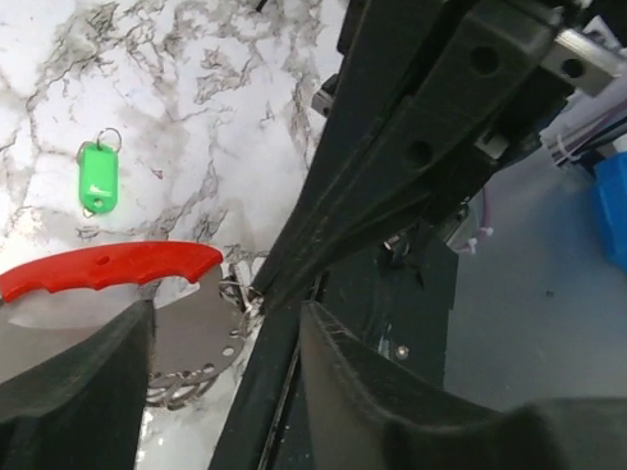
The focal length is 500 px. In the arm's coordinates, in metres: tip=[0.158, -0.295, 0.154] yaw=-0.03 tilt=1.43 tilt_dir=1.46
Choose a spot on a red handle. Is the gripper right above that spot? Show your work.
Red handle: at (97, 268)
Spot straight below the gripper: (172, 355)
Gap right in the picture ≈ -0.024 m
Gap up in the picture ≈ 0.052 m
Picture right, in the arm's axes = (cos(yaw), sin(yaw)) = (cos(-0.03), sin(-0.03)) = (1.000, -0.030)
Picture up, in the arm's axes = (-sin(yaw), cos(yaw)) = (0.030, 1.000)
Move = gap right × picture right + gap up × picture up = -0.024 × (1.000, -0.030) + 0.052 × (0.030, 1.000) = (-0.022, 0.053) m
Target = tip + move = (0.158, -0.295) + (-0.022, 0.053) = (0.136, -0.242) m
Distance to move = √((-0.022)² + 0.053²) = 0.057 m
Lined up (within 0.02 m)? 0.057 ≥ 0.02, so no
